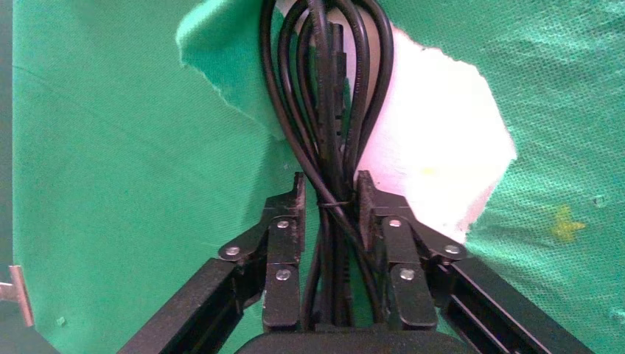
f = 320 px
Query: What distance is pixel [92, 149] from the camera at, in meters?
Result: 0.259 m
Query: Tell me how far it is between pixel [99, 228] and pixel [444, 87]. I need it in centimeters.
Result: 29.6 cm
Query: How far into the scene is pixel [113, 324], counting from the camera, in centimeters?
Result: 31.0 cm
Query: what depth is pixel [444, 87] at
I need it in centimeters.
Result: 14.6 cm
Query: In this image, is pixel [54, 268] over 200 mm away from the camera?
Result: yes
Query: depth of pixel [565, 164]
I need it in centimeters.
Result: 13.2 cm
